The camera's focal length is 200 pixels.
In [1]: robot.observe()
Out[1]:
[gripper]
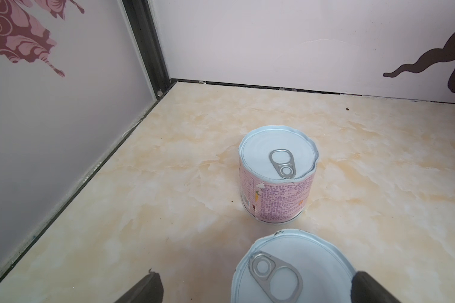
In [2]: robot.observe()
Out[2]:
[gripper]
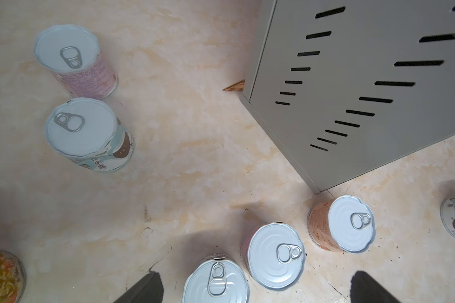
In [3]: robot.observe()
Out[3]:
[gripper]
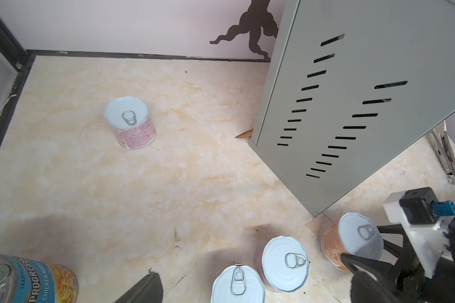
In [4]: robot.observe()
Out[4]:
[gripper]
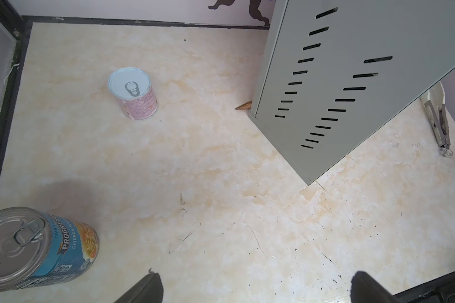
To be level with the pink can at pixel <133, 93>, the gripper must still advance 0.342m.
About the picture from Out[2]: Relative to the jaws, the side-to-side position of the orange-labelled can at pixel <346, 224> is 0.130m right.
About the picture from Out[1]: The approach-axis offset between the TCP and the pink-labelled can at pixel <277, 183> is 0.079m.
